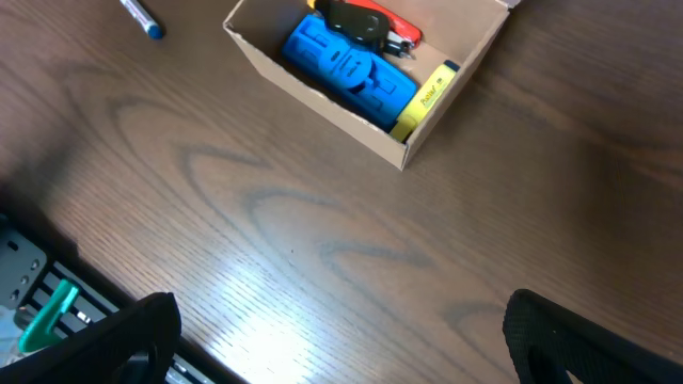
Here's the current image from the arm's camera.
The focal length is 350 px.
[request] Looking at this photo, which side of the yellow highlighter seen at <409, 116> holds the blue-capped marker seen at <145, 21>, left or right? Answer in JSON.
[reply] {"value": "left"}
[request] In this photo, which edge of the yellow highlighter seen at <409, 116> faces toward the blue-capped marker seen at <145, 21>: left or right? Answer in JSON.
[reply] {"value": "left"}
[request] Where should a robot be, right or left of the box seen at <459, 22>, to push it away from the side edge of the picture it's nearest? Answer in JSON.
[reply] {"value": "right"}
